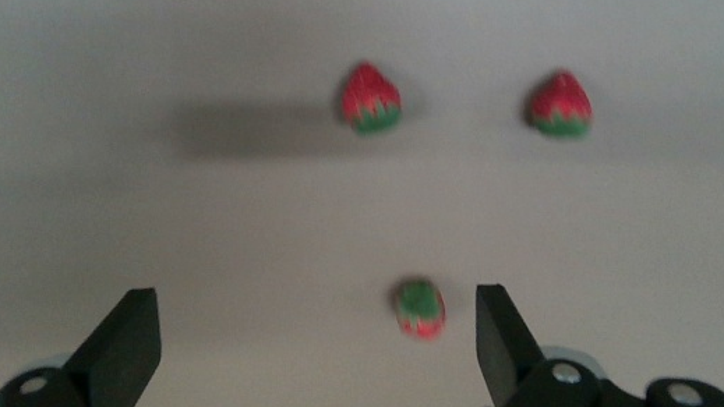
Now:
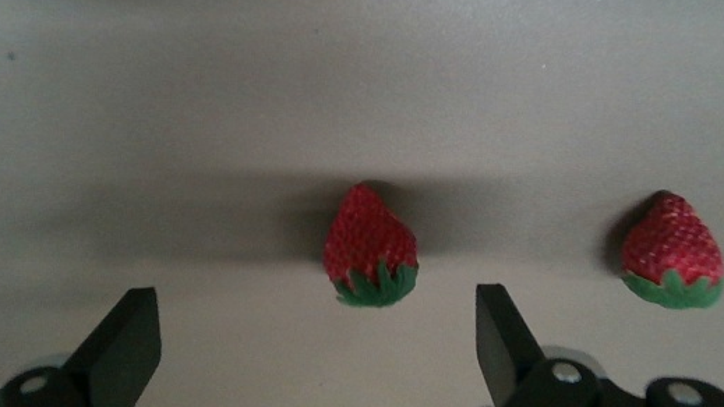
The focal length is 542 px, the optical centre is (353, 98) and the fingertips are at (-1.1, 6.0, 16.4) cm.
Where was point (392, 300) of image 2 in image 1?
[386, 125]
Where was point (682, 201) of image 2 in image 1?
[569, 72]
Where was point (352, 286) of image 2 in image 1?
[361, 121]
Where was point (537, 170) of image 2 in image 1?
[478, 56]
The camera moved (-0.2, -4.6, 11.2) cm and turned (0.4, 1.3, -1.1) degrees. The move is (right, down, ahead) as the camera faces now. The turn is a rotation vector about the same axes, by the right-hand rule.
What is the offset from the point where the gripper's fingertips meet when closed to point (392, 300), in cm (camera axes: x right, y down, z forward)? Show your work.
Same point in image 1: (386, 125)
Lens distortion: small
Without the rotation = (386, 125) rotated by (-0.4, -1.3, 1.1) degrees = (373, 129)
Parallax in y = 129 - 300 = -171 px
Pixels from centre = 129 - 98 = 31 px
Depth = (focal length * move down - pixels from centre * move ahead) / parallax = (542 * (-4.6) - 31 * 11.2) / (-171) = (-2493.2 - 347.2) / (-171) = -2840.4 / (-171) = 16.6 cm
Right of the camera = (x - centre x) * depth / focal length = (392 - 353) * 16.6 / 542 = 1.2 cm
Down from the camera = (y - centre y) * depth / focal length = (300 - 98) * 16.6 / 542 = 6.2 cm
Offset = (right, down, depth) - fingertips = (1.2, 6.2, 16.6) - (-1.1, 6.0, 16.4) = (2.3, 0.2, 0.2) cm
Between the fingers? maybe
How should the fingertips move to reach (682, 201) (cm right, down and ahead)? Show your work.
Same point in image 1: (569, 72)
Lens distortion: small
Without the rotation = (569, 72) rotated by (-0.4, -1.3, 1.1) degrees = (555, 80)
Parallax in x = 555 - 682 = -127 px
Pixels from centre = 555 - 353 = 202 px
Depth = (focal length * move right - pixels from centre * move ahead) / parallax = (542 * (-0.2) - 202 * 11.2) / (-127) = (-108.4 - 2262.4) / (-127) = -2370.8 / (-127) = 18.7 cm
Right of the camera ≈ 11.5 cm
Down from the camera ≈ 3.6 cm
Offset = (right, down, depth) - fingertips = (11.5, 3.6, 18.7) - (-1.1, 6.0, 16.4) = (12.6, -2.4, 2.3) cm
Between the fingers? no
